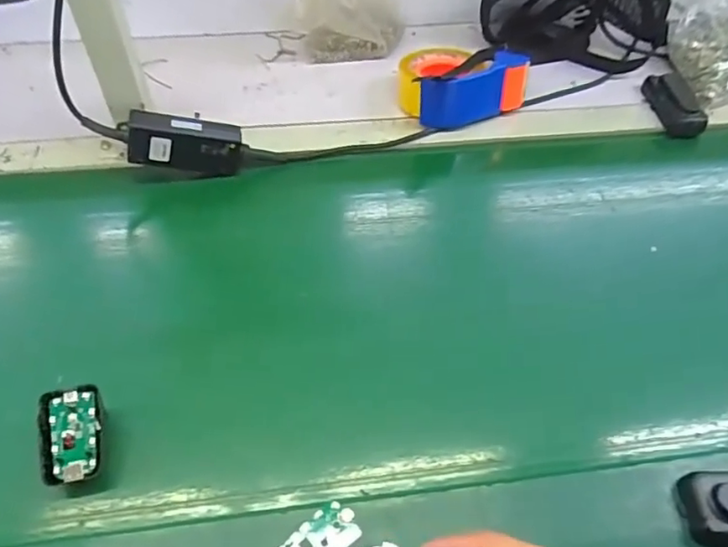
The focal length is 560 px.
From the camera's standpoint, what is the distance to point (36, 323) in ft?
1.967

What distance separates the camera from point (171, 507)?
0.419 meters

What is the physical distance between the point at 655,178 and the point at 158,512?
63.4 cm

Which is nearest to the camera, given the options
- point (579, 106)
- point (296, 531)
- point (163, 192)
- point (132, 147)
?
point (296, 531)

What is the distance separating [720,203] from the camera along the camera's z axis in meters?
0.642

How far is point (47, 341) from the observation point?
0.603 metres

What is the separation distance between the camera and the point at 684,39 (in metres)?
0.773

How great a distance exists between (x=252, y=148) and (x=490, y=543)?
479 millimetres

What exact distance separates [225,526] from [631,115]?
2.224 feet

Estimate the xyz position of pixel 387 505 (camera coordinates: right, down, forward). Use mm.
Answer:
(17, 169, 408)

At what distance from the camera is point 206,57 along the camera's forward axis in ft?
2.606

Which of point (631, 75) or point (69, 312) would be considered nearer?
point (69, 312)

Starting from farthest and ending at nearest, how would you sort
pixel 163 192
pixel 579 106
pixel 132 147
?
pixel 579 106, pixel 163 192, pixel 132 147

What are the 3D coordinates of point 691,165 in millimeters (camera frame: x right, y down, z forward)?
(401, -132, 687)

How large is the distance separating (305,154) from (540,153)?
12.06 inches

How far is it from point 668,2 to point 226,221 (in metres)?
0.650

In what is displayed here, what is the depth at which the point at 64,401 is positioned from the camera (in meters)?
0.427

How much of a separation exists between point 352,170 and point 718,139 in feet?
1.559

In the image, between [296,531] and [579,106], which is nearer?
[296,531]

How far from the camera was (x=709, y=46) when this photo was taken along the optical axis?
75.6cm

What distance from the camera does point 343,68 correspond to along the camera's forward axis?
79.0cm

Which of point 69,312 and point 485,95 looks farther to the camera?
point 485,95

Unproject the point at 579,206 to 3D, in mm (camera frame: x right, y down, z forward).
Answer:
(244, -76, 637)
